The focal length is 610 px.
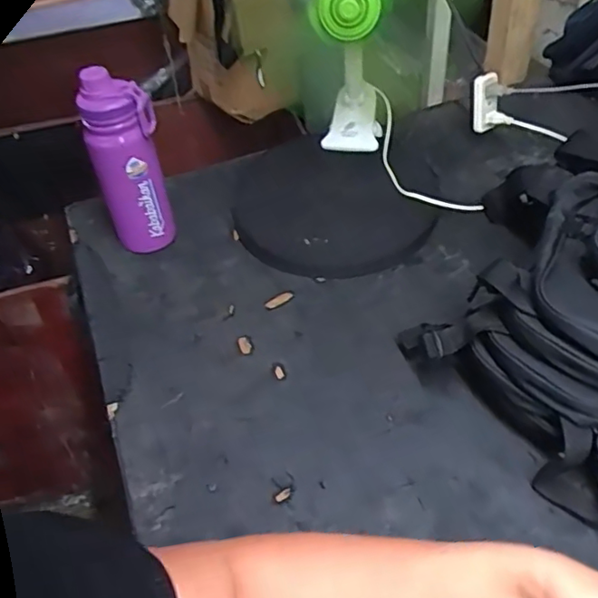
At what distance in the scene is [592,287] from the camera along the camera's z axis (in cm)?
54.9

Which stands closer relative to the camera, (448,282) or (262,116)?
(448,282)

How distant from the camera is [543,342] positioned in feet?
1.748

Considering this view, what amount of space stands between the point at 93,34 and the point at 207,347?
5.787ft

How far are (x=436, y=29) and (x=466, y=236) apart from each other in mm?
770

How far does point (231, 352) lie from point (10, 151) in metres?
1.040

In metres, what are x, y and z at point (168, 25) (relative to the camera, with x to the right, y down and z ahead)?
(-0.260, -0.543, 1.204)

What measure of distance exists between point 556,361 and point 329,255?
0.327 meters

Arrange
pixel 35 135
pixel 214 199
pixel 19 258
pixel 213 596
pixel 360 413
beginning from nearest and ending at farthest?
pixel 213 596, pixel 360 413, pixel 214 199, pixel 19 258, pixel 35 135

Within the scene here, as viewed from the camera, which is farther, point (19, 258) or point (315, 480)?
point (19, 258)

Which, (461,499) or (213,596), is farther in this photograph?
(461,499)

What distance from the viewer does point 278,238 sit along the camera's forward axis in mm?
794

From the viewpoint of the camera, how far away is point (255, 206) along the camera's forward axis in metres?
0.835

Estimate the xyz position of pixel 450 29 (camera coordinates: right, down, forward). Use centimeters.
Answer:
(34.1, -60.6, 136.1)

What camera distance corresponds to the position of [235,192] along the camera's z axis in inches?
33.35

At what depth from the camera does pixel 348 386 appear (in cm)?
64.4

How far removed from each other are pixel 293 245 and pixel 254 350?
16.2 centimetres

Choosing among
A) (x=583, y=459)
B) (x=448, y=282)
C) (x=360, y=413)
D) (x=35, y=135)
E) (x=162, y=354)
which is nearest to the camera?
(x=583, y=459)

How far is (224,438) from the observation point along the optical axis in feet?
1.989

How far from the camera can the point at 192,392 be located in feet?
2.090

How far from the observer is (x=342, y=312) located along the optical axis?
725mm

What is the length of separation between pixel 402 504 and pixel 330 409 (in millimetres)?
122

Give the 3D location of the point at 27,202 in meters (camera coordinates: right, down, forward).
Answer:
(-0.674, -0.240, 1.503)
